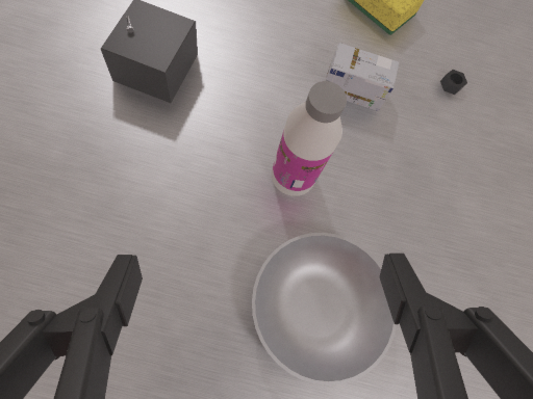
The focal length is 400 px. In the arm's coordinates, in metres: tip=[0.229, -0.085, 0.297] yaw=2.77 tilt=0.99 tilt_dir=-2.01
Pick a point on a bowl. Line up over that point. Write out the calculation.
Bowl: at (323, 309)
Where the gripper would land if lowered straight down: (233, 318)
Offset right in the picture ~ 0.088 m
Offset up in the picture ~ 0.009 m
Picture right, in the arm's axes = (cos(yaw), sin(yaw)) = (cos(2.77), sin(2.77)) = (-0.932, 0.363)
Picture up, in the arm's axes = (-sin(yaw), cos(yaw)) = (-0.363, -0.932)
Move = offset right * picture right + offset up * picture up = 0.088 * (-0.932, 0.363) + 0.009 * (-0.363, -0.932) = (-0.085, 0.024) m
Goal = tip + move = (0.229, -0.085) + (-0.085, 0.024) = (0.144, -0.061) m
Distance to move = sqrt((-0.085)**2 + 0.024**2) = 0.088 m
Lined up before moving (within 0.02 m)? 0.088 >= 0.02, so no
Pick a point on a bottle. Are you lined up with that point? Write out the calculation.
Bottle: at (309, 139)
Where the gripper would land if lowered straight down: (233, 318)
Offset right in the picture ~ 0.056 m
Offset up in the picture ~ 0.135 m
Picture right, in the arm's axes = (cos(yaw), sin(yaw)) = (cos(2.77), sin(2.77)) = (-0.932, 0.363)
Picture up, in the arm's axes = (-sin(yaw), cos(yaw)) = (-0.363, -0.932)
Move = offset right * picture right + offset up * picture up = 0.056 * (-0.932, 0.363) + 0.135 * (-0.363, -0.932) = (-0.101, -0.105) m
Goal = tip + move = (0.229, -0.085) + (-0.101, -0.105) = (0.128, -0.190) m
Distance to move = sqrt((-0.101)**2 + (-0.105)**2) = 0.146 m
Lined up (within 0.02 m)? 0.146 >= 0.02, so no
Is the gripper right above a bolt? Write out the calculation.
Bolt: at (129, 27)
Where the gripper would land if lowered straight down: (233, 318)
Offset right in the picture ~ -0.117 m
Offset up in the picture ~ 0.286 m
Picture right, in the arm's axes = (cos(yaw), sin(yaw)) = (cos(2.77), sin(2.77)) = (-0.932, 0.363)
Picture up, in the arm's axes = (-sin(yaw), cos(yaw)) = (-0.363, -0.932)
Move = offset right * picture right + offset up * picture up = -0.117 * (-0.932, 0.363) + 0.286 * (-0.363, -0.932) = (0.005, -0.309) m
Goal = tip + move = (0.229, -0.085) + (0.005, -0.309) = (0.234, -0.394) m
Distance to move = sqrt(0.005**2 + (-0.309)**2) = 0.309 m
Lined up (within 0.02 m)? 0.309 >= 0.02, so no
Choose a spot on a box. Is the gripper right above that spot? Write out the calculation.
Box: at (151, 50)
Where the gripper would land if lowered straight down: (233, 318)
Offset right in the picture ~ -0.094 m
Offset up in the picture ~ 0.265 m
Picture right, in the arm's axes = (cos(yaw), sin(yaw)) = (cos(2.77), sin(2.77)) = (-0.932, 0.363)
Picture up, in the arm's axes = (-sin(yaw), cos(yaw)) = (-0.363, -0.932)
Move = offset right * picture right + offset up * picture up = -0.094 * (-0.932, 0.363) + 0.265 * (-0.363, -0.932) = (-0.009, -0.281) m
Goal = tip + move = (0.229, -0.085) + (-0.009, -0.281) = (0.220, -0.366) m
Distance to move = sqrt((-0.009)**2 + (-0.281)**2) = 0.281 m
Lined up (within 0.02 m)? 0.281 >= 0.02, so no
